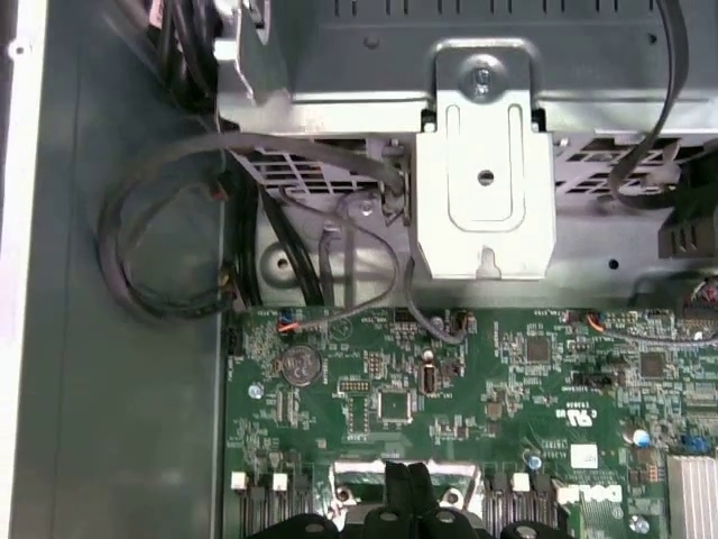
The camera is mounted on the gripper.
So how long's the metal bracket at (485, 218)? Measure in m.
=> I'd guess 0.082m.
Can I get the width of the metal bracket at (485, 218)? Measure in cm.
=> 4.8cm or so.
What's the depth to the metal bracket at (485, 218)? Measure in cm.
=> 15.2cm.
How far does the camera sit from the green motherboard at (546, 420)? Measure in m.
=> About 0.227m from the camera.
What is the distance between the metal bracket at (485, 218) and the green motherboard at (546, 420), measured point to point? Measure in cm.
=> Roughly 13.1cm in a straight line.
